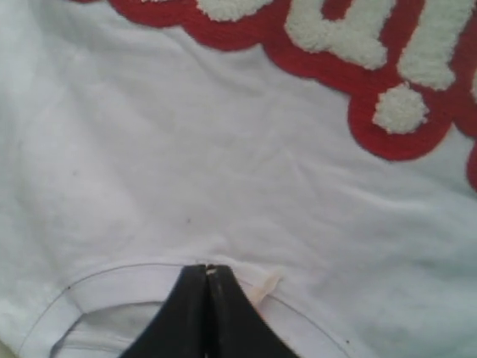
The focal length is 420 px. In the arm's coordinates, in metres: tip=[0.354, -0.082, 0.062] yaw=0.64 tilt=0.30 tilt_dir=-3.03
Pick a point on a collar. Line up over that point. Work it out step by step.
Collar: at (104, 289)
Going straight down, the gripper lands at: (251, 218)
Offset right in the picture ~ -0.076 m
Offset up in the picture ~ -0.045 m
Picture right, in the arm's axes = (cos(yaw), sin(yaw)) = (cos(0.64), sin(0.64)) = (0.802, 0.597)
Picture up, in the arm's axes = (-sin(yaw), cos(yaw)) = (-0.597, 0.802)
Move = offset right * picture right + offset up * picture up = -0.076 * (0.802, 0.597) + (-0.045) * (-0.597, 0.802) = (-0.034, -0.081) m
Target = tip + move = (0.354, -0.082) + (-0.034, -0.081) = (0.320, -0.163) m
Distance to move = sqrt((-0.034)**2 + (-0.081)**2) = 0.088 m
Lined up before moving (within 0.02 m)? 0.088 >= 0.02, so no
